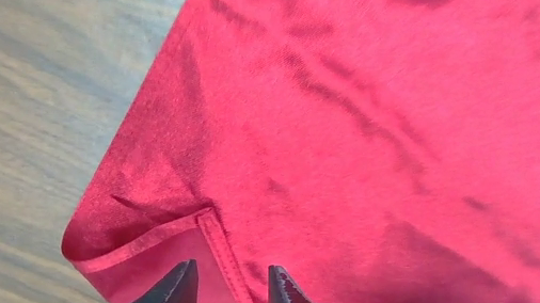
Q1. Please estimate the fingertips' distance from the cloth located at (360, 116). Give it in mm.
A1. That's about 105 mm.

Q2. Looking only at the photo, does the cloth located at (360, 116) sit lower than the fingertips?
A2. No.

